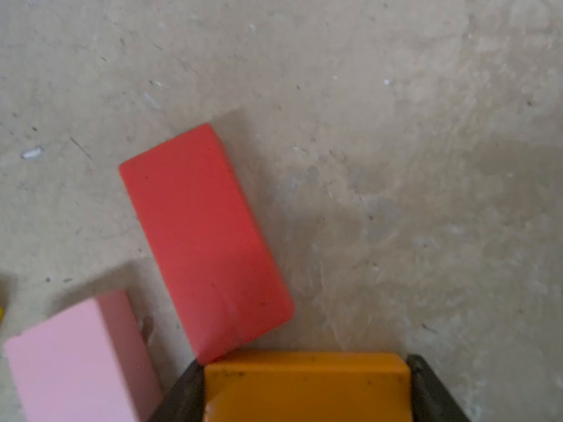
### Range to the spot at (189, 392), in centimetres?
The spot at (189, 392) sits about 8.5 centimetres away.

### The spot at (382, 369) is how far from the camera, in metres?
About 0.082 metres.

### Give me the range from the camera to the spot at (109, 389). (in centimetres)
Somewhere near 9.2 centimetres.

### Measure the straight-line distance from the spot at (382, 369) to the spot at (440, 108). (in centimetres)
It's about 8.0 centimetres.

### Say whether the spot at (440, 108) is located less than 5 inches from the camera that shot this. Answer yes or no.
Yes

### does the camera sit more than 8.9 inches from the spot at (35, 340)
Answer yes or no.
No

